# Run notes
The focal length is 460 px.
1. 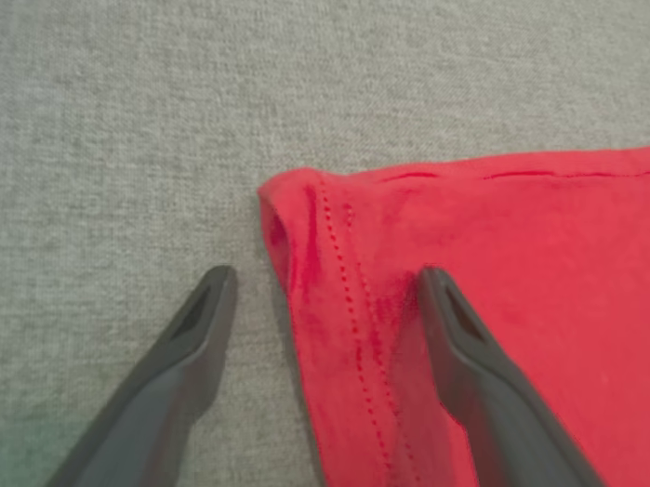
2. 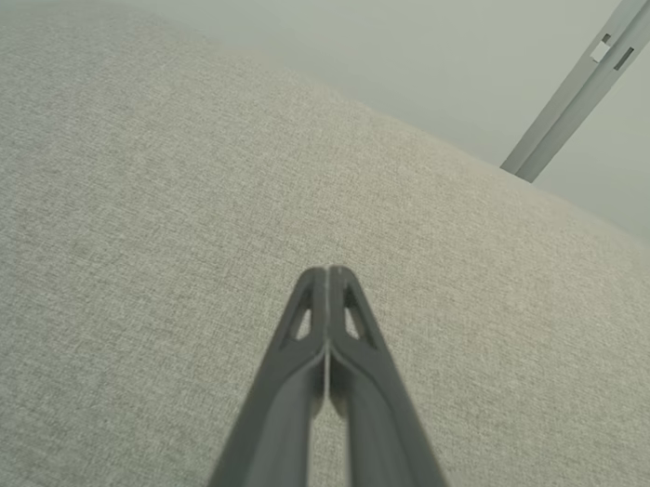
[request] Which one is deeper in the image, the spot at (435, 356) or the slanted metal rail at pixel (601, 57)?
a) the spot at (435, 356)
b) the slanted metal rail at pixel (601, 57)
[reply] b
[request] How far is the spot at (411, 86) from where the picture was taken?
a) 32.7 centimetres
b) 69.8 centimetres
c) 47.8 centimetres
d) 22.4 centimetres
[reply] b
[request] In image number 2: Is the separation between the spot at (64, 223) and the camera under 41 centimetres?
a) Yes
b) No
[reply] a
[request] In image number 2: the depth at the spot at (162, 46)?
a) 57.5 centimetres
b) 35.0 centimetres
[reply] b
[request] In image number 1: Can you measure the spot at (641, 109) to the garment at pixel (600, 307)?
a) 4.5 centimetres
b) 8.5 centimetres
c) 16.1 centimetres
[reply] b
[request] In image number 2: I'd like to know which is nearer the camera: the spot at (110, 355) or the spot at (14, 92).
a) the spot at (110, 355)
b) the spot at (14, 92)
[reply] a
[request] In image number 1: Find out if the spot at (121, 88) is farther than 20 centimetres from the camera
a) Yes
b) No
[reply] b
